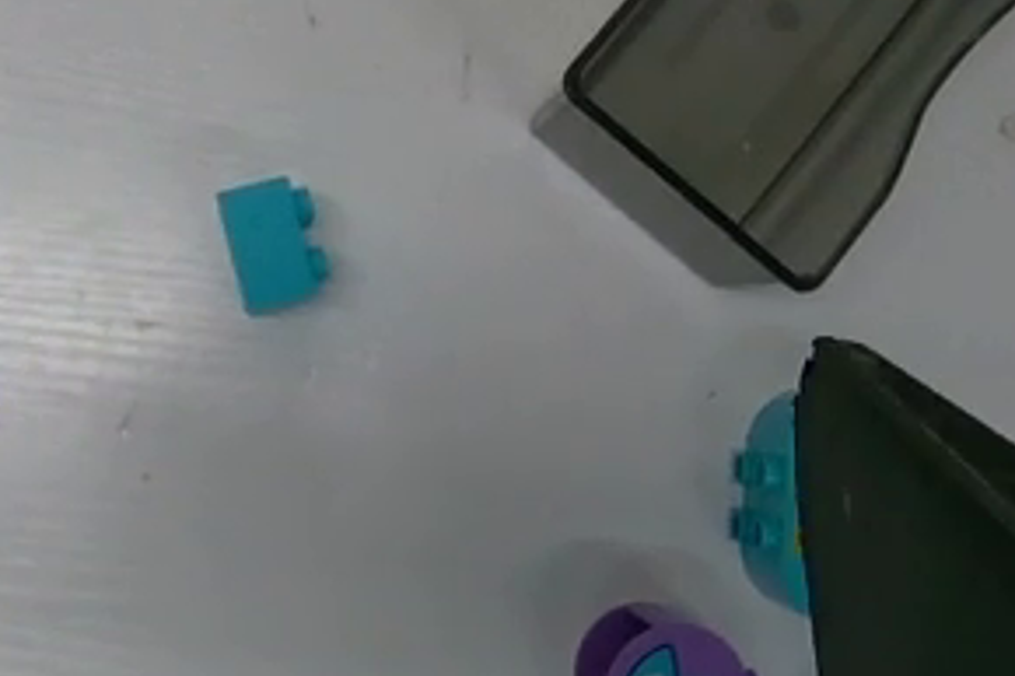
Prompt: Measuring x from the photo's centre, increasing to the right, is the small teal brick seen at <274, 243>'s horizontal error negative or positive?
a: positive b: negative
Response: b

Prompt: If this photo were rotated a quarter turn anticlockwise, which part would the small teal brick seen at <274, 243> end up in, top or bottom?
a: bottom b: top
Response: a

